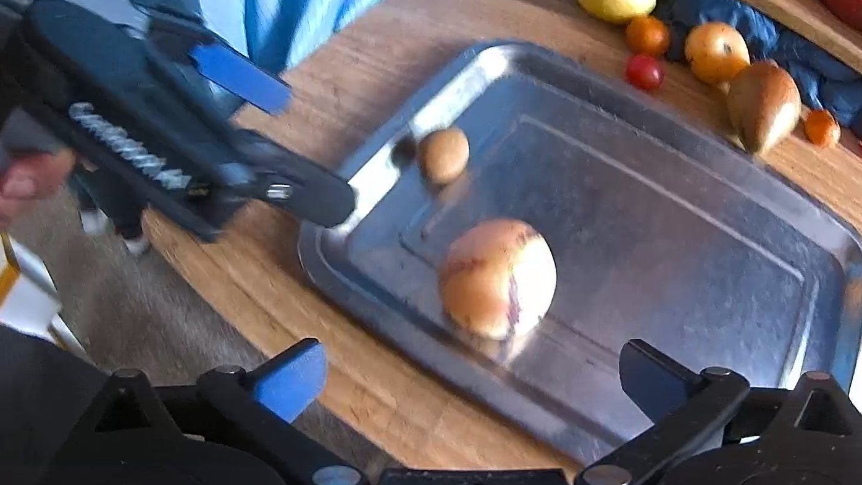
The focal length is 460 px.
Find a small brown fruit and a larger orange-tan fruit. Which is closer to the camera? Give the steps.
Small brown fruit: at (444, 156), depth ≈ 23.1 cm
Larger orange-tan fruit: at (497, 279), depth ≈ 17.6 cm
Compare the depths: 17.6 < 23.1
Closer: larger orange-tan fruit
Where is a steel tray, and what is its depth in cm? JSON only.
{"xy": [838, 253], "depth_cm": 22.4}
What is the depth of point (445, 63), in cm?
29.6
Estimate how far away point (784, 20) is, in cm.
26.1
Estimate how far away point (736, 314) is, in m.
0.210
